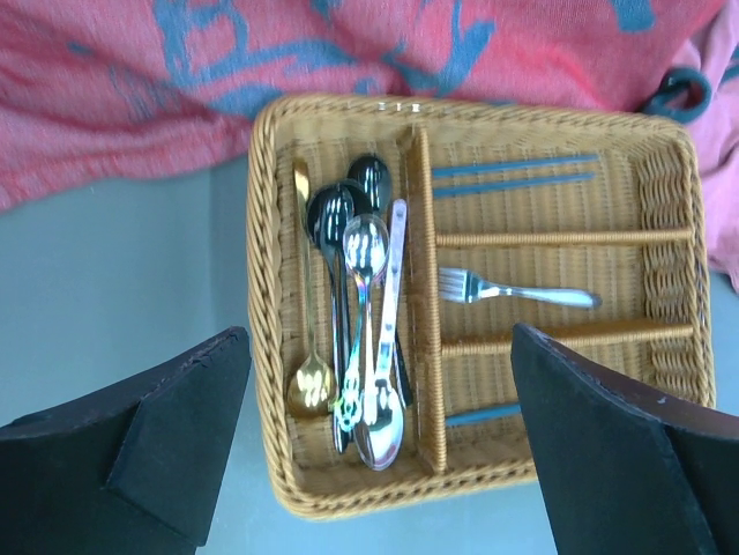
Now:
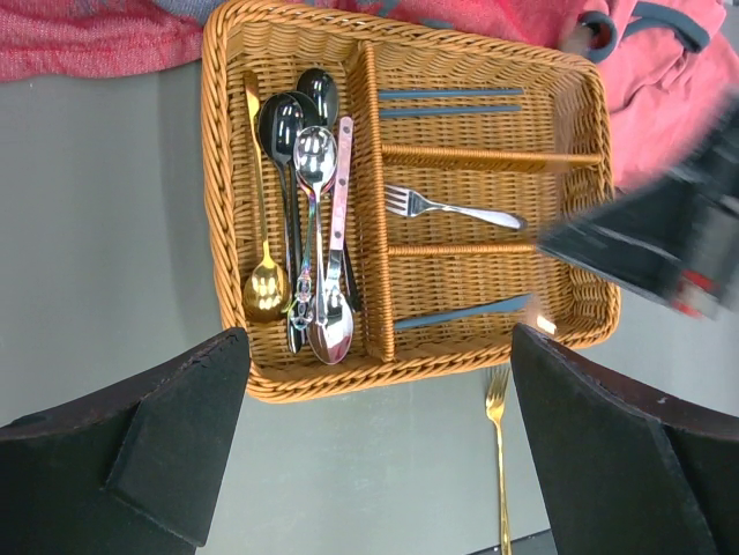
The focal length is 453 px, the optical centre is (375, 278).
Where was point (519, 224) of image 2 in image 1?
[592, 302]
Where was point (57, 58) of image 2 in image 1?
[114, 163]
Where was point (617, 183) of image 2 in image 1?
[712, 253]
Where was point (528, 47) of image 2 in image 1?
[603, 115]
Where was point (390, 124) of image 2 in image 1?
[448, 201]
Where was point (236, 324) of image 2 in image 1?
[277, 436]
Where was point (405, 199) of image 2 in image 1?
[463, 281]
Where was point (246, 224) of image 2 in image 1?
[293, 317]
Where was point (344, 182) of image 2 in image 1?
[396, 269]
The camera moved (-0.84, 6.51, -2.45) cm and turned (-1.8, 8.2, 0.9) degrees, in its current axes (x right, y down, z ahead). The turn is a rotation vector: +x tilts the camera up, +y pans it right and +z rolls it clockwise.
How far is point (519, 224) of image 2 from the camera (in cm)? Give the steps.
Same point in image 1: (592, 302)
Lens distortion: small
Corrected for the turn = (592, 302) rotated by (1.8, -8.2, -0.9) degrees = (517, 284)
Parallax in y = 284 − 224 = 60 px
Pixels from centre = 284 − 278 = 6 px
Depth = (focal length × move down − pixels from centre × move ahead) / parallax = (453 × 6.51 − 6 × (-2.45)) / 60 = (2949.03 − (-14.7)) / 60 = 2963.73 / 60 = 49.4 cm
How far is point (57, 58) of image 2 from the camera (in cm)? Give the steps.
Same point in image 1: (114, 163)
Lens distortion: small
Corrected for the turn = (114, 163) rotated by (1.8, -8.2, -0.9) degrees = (14, 140)
Parallax in y = 140 − 58 = 82 px
Pixels from centre = 140 − 278 = -138 px
Depth = (focal length × move down − pixels from centre × move ahead) / parallax = (453 × 6.51 − (-138) × (-2.45)) / 82 = (2949.03 − 338.1) / 82 = 2610.93 / 82 = 31.8 cm
